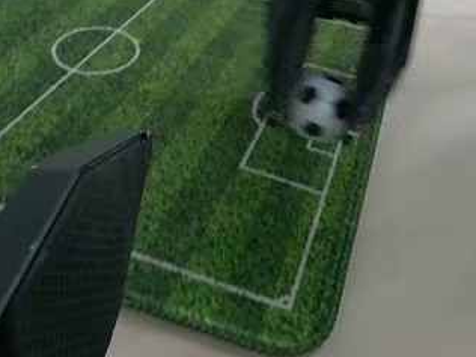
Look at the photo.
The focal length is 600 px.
What's the grasp width for the soccer ball at (320, 101)? No need to be exact.
Answer:
2 cm
